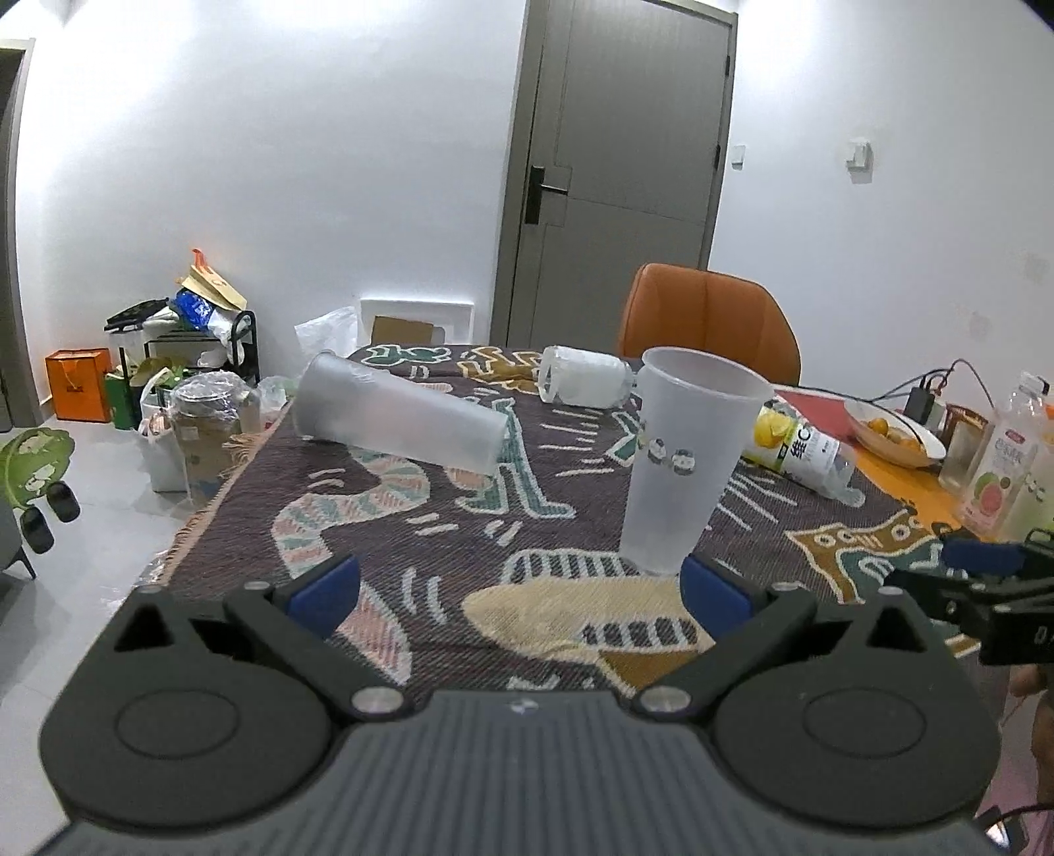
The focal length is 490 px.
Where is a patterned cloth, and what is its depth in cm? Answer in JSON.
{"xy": [421, 527], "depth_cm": 34.8}
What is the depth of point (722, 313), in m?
1.026
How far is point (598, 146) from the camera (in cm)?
161.0
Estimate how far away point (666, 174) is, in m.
1.678
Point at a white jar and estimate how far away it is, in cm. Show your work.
Position in the image: (583, 386)
Edges: (581, 407), (587, 351)
Span in the image = sqrt((587 - 581)^2 + (407 - 351)^2) = 56 px
Physical span ≈ 6.6 cm
Depth = focal length * physical span / span in the image = 490 * 6.6 / 56 = 57.8 cm
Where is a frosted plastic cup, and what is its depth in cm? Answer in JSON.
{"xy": [685, 461], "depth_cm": 27.8}
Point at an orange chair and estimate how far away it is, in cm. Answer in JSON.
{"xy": [712, 320], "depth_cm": 103.0}
